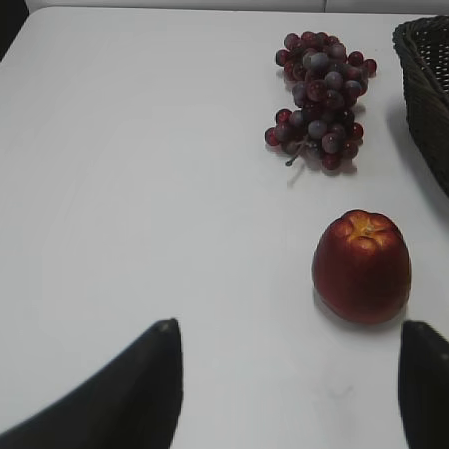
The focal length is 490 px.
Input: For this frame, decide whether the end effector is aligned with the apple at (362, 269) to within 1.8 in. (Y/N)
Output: N
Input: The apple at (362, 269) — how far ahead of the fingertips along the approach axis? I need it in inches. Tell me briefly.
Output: 7.5 in forward.
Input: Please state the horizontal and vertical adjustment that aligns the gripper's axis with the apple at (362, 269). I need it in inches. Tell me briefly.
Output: Shift 2.0 in right and 2.8 in down.
